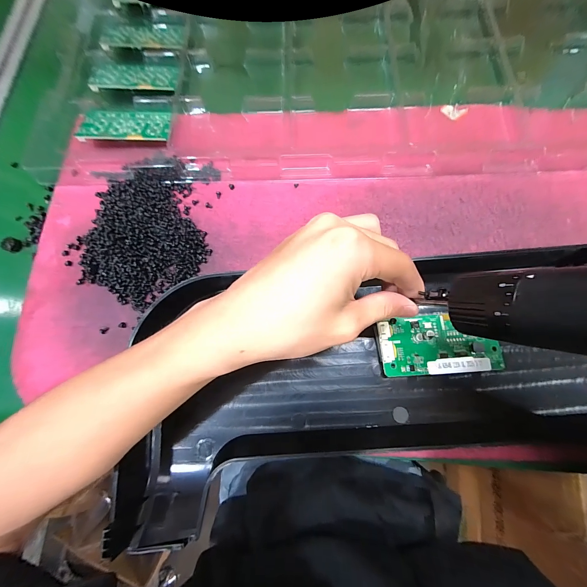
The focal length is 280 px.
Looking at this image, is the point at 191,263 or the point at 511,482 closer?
the point at 191,263

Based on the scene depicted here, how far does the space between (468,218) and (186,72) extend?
34.7cm

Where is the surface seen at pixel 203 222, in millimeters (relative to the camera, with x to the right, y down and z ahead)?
(-89, -70, 274)

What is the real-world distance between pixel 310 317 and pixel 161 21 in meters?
0.433

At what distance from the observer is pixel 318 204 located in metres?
0.277

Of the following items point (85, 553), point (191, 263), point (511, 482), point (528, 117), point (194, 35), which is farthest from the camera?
point (85, 553)

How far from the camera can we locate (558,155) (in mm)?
274

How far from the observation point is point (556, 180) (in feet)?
0.894

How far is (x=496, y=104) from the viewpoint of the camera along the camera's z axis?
29.9 cm

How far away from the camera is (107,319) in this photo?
250mm

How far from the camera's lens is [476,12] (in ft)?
1.127

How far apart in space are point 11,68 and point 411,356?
0.565 meters

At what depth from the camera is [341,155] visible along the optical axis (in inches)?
11.15

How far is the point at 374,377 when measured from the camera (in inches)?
9.07

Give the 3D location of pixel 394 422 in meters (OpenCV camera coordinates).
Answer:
(0.082, 0.104, 0.224)

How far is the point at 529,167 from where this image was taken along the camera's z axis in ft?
0.900

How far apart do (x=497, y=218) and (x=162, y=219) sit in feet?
1.061

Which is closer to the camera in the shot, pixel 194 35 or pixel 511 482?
pixel 194 35

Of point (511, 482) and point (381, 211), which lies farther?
point (511, 482)

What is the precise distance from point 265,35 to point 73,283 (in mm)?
366

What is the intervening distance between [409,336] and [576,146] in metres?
0.265

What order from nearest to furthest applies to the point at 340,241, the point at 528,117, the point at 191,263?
1. the point at 340,241
2. the point at 191,263
3. the point at 528,117

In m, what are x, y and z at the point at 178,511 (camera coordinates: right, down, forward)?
(-0.086, 0.162, 0.206)
